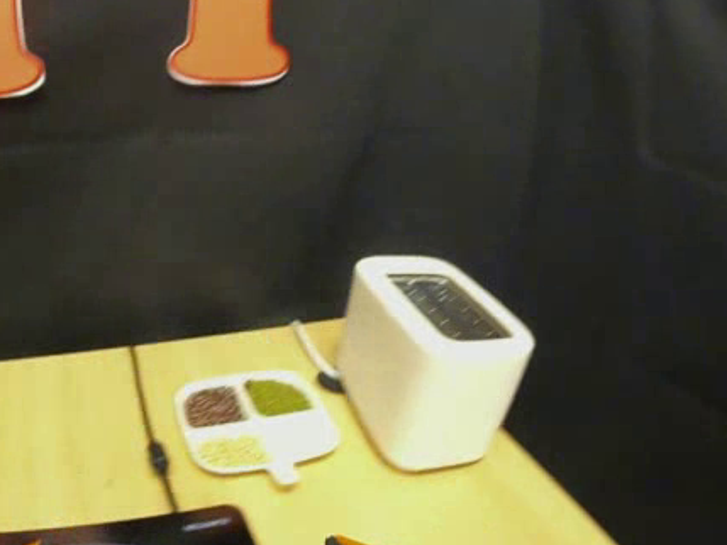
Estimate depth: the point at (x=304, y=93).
67.6 cm.
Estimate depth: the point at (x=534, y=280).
90.1 cm.
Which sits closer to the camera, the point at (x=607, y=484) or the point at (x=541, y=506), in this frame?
The point at (x=541, y=506).
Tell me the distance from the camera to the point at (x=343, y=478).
50.4 cm.
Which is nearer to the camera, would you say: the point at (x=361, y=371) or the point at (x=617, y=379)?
The point at (x=361, y=371).
